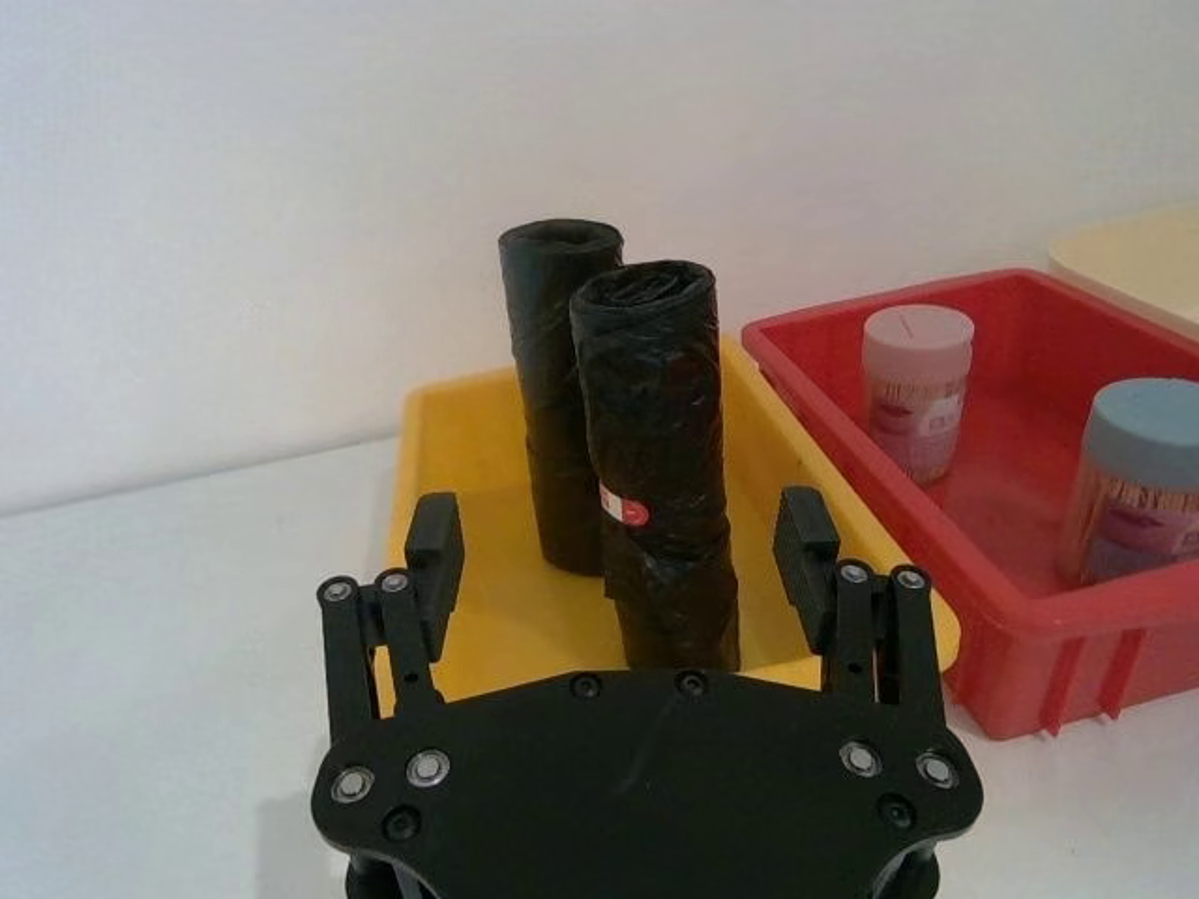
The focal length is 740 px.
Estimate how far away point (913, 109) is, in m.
0.47
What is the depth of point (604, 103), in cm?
42.0
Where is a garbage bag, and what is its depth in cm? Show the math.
Location: (654, 471)
Edge pixels: (594, 473), (723, 464)
Span in the image = √((723 − 594)² + (473 − 464)²) = 129 px
Actual span ≈ 4.5 cm
Depth = focal length × actual span ÷ span in the image = 740 × 4.5 ÷ 129 = 25.8 cm
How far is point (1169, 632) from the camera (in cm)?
24.7
